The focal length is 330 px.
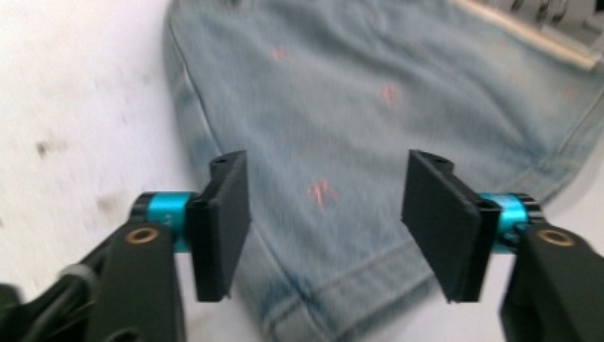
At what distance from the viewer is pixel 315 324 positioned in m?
0.129

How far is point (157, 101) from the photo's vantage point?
201 mm

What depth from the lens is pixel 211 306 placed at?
5.06 inches

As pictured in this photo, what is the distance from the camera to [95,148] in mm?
169

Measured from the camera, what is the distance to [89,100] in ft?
0.629

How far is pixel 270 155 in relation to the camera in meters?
0.175

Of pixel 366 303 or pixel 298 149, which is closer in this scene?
pixel 366 303

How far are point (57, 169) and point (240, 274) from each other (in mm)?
105

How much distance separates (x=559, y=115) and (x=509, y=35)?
13.7cm

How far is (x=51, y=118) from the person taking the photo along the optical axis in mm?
177

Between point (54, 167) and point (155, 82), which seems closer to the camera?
point (54, 167)

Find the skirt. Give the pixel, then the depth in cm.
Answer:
[356,106], 21.8 cm

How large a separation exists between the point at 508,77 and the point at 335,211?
223 millimetres

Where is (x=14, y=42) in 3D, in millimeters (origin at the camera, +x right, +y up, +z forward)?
(-191, 85, 214)

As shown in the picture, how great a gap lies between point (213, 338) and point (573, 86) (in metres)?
0.364

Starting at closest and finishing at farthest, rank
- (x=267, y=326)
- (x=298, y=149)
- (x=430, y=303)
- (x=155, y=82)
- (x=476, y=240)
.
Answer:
(x=476, y=240) < (x=267, y=326) < (x=430, y=303) < (x=298, y=149) < (x=155, y=82)

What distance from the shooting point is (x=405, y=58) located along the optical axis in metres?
0.261

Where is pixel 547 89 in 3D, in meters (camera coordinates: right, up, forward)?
(0.216, 0.072, 0.289)
